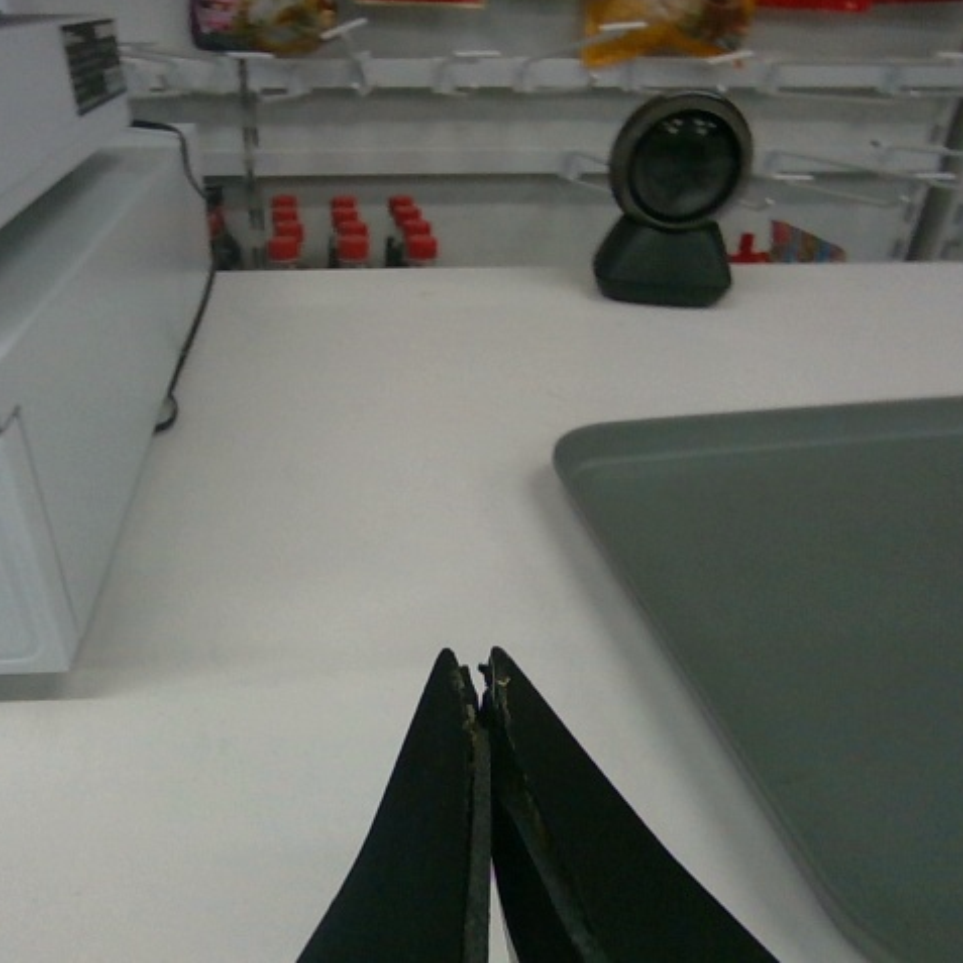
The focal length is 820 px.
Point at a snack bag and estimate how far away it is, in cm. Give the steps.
Pixel: (227, 23)
Endpoints: (190, 24), (336, 24)
Size in the image = 336 - 190 = 146 px
Real size ~ 16.5 cm
Depth = focal length * real size / size in the image = 820 * 16.5 / 146 = 92.7 cm
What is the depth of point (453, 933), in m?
0.060
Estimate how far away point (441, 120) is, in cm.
99.5
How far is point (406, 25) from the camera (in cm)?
92.4
